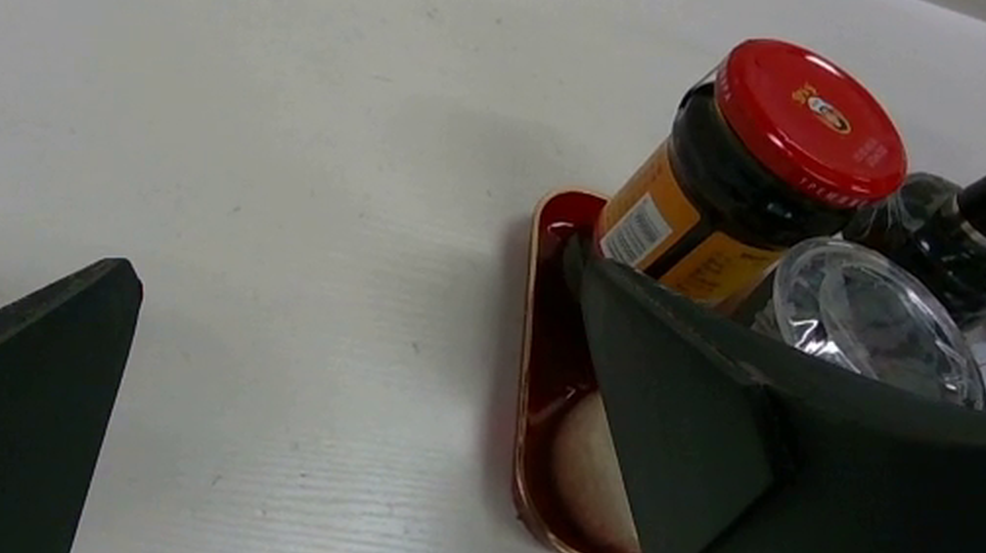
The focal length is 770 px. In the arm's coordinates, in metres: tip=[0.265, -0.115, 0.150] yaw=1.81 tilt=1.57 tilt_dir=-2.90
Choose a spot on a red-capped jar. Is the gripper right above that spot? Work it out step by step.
Red-capped jar: at (779, 143)
Where the gripper would land: (231, 496)
Gap right in the picture ≈ 0.131 m
Gap up in the picture ≈ 0.073 m
Picture right, in the arm's axes = (cos(yaw), sin(yaw)) = (cos(1.81), sin(1.81)) = (-0.237, 0.972)
Picture up, in the arm's axes = (-sin(yaw), cos(yaw)) = (-0.972, -0.237)
Move = gap right * picture right + gap up * picture up = 0.131 * (-0.237, 0.972) + 0.073 * (-0.972, -0.237) = (-0.102, 0.110) m
Goal = tip + move = (0.265, -0.115) + (-0.102, 0.110) = (0.163, -0.005) m
Distance to move = sqrt((-0.102)^2 + 0.110^2) = 0.150 m
Lined up (within 0.02 m)? 0.150 >= 0.02, so no
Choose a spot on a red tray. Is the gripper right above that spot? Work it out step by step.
Red tray: at (558, 372)
Where the gripper would land: (231, 496)
Gap right in the picture ≈ 0.125 m
Gap up in the picture ≈ 0.058 m
Picture right, in the arm's axes = (cos(yaw), sin(yaw)) = (cos(1.81), sin(1.81)) = (-0.237, 0.972)
Picture up, in the arm's axes = (-sin(yaw), cos(yaw)) = (-0.972, -0.237)
Move = gap right * picture right + gap up * picture up = 0.125 * (-0.237, 0.972) + 0.058 * (-0.972, -0.237) = (-0.086, 0.108) m
Goal = tip + move = (0.265, -0.115) + (-0.086, 0.108) = (0.179, -0.007) m
Distance to move = sqrt((-0.086)^2 + 0.108^2) = 0.138 m
Lined up (within 0.02 m)? 0.138 >= 0.02, so no
